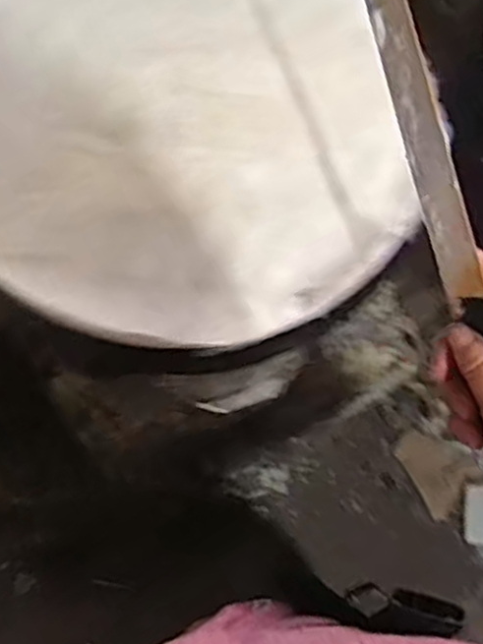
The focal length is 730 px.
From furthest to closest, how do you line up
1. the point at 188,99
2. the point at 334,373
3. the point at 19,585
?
1. the point at 19,585
2. the point at 334,373
3. the point at 188,99

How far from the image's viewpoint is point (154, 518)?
3.865 ft

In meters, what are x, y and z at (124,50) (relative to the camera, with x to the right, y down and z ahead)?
(-0.088, -0.205, 0.537)

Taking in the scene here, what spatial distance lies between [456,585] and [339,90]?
936mm

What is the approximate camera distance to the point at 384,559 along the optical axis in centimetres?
121.7

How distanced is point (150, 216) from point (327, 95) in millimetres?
162

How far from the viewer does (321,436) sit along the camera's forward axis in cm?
128.2

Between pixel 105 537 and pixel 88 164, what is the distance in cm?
81.0

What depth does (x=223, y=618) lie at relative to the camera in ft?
1.520

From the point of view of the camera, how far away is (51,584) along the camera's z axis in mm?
1162

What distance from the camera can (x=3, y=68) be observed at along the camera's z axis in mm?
519

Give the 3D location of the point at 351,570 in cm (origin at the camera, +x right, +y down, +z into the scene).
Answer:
(17.2, 39.2, 120.0)

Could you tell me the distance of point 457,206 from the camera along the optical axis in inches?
15.78

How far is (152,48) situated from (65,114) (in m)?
0.086

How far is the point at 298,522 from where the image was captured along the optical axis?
1211mm

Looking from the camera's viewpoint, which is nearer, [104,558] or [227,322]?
[227,322]

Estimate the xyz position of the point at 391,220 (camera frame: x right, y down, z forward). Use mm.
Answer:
(104, -71, 519)

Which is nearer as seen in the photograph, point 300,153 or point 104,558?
point 300,153

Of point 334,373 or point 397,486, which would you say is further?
point 397,486

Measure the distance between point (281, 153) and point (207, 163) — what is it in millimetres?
55

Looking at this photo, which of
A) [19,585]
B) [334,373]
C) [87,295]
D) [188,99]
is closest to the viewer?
[87,295]

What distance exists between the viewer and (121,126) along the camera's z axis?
20.55 inches

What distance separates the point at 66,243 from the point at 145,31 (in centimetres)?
18.1
